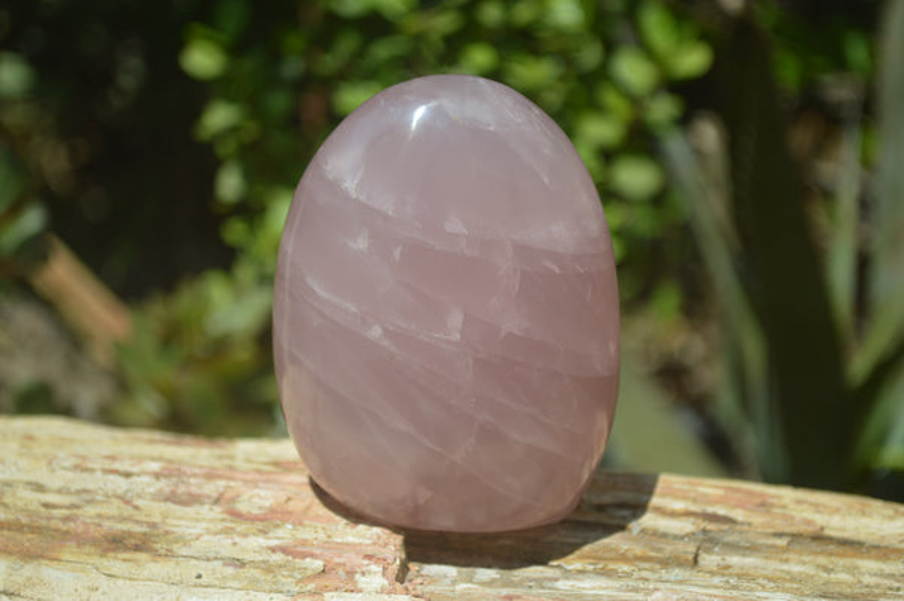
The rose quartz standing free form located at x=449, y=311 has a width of 8.6 cm.
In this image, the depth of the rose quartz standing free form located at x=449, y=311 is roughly 35.3 cm.
